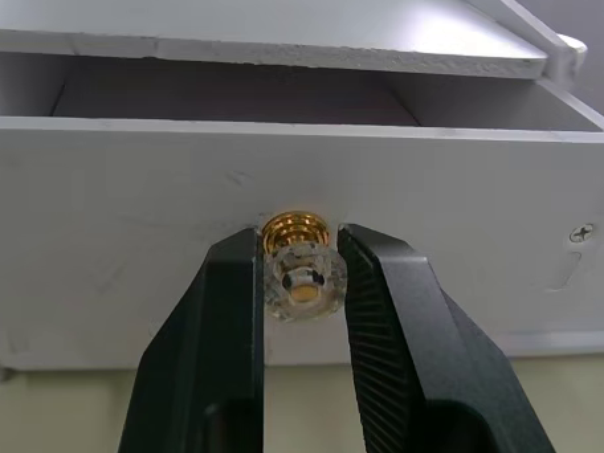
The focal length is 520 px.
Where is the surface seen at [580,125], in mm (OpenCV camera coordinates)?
(62, -23, 121)

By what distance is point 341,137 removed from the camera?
0.090m

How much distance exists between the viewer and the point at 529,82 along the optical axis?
135mm

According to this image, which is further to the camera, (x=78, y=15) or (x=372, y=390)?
(x=78, y=15)

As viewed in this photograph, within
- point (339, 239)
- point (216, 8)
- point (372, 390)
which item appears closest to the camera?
point (372, 390)

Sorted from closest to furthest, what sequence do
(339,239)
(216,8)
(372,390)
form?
1. (372,390)
2. (339,239)
3. (216,8)

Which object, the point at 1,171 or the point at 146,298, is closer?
the point at 1,171

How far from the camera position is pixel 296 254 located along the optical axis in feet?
0.301

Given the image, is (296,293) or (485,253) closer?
(296,293)

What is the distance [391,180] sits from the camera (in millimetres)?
98

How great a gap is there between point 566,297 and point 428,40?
72 mm

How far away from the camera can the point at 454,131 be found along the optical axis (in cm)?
9.7

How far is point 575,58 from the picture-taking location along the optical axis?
130 millimetres

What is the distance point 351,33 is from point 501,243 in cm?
5.8

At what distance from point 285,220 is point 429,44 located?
0.060m

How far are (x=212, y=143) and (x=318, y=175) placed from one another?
0.067 feet

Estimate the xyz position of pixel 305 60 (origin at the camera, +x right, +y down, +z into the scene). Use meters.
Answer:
(0.001, -0.037, 0.113)

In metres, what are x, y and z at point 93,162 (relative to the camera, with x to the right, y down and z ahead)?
(-0.035, -0.011, 0.083)

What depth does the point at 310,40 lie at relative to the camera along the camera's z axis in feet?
0.373

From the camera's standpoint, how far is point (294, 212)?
0.324ft

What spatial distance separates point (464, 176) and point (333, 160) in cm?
2.6

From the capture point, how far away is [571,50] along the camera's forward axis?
129 millimetres
